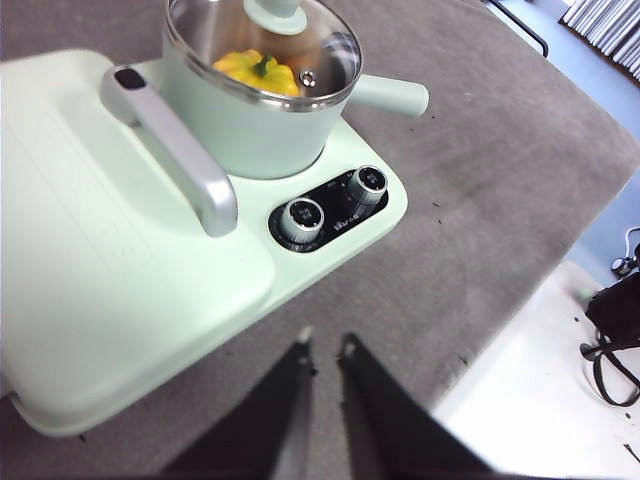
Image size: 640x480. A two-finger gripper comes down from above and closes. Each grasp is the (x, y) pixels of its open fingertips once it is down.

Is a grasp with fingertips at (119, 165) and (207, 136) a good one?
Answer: Yes

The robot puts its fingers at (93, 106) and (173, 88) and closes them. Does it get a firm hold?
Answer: No

